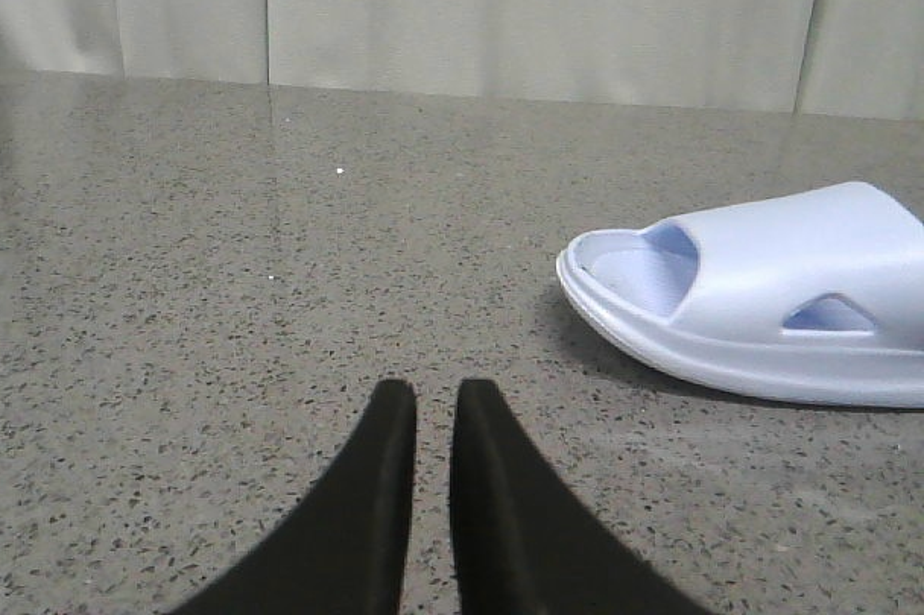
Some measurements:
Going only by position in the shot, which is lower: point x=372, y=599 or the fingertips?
point x=372, y=599
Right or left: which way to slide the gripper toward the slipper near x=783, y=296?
right
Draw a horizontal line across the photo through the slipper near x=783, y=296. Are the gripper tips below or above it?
below
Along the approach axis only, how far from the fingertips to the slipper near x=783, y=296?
13.1cm
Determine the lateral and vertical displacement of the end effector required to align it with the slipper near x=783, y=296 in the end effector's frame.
11.9cm to the right / 4.2cm down
